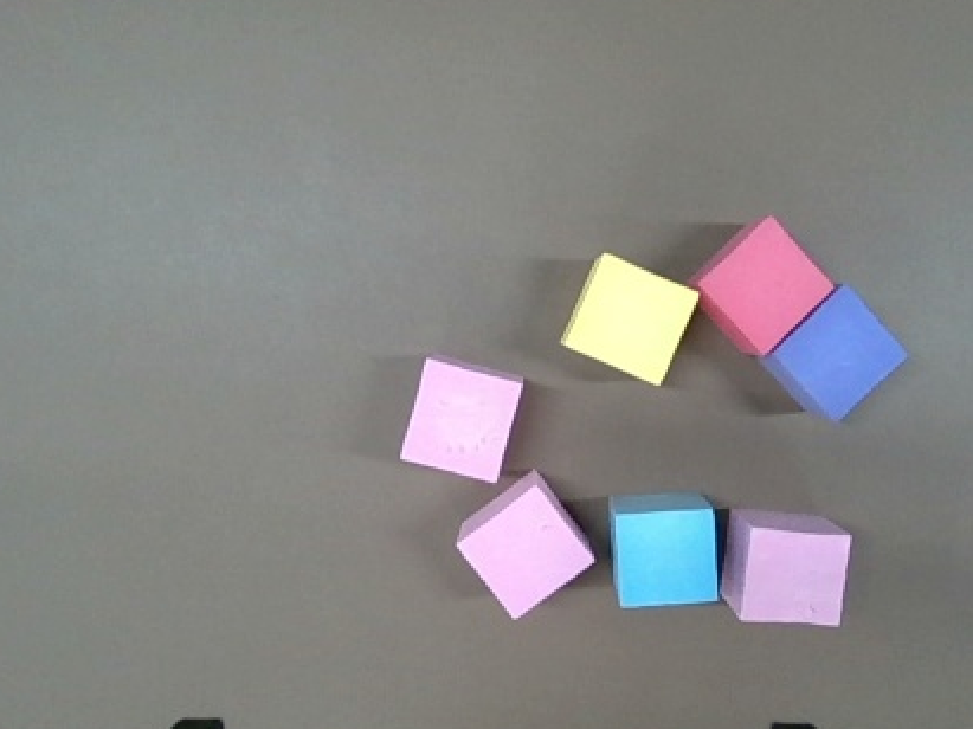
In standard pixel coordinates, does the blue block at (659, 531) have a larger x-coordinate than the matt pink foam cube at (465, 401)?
yes

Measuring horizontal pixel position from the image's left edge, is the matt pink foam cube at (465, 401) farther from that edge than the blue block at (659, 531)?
no

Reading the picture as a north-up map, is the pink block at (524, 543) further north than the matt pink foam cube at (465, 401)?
no

